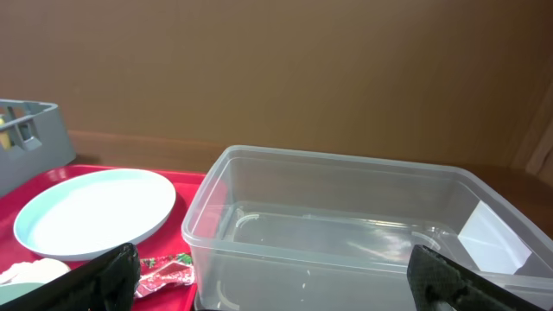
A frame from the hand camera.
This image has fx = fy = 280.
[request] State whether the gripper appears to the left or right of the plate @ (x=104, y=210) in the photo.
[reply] Right
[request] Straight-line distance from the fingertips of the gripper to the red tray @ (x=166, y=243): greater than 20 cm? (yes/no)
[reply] Yes
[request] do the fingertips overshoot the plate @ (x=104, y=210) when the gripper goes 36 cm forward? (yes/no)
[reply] Yes
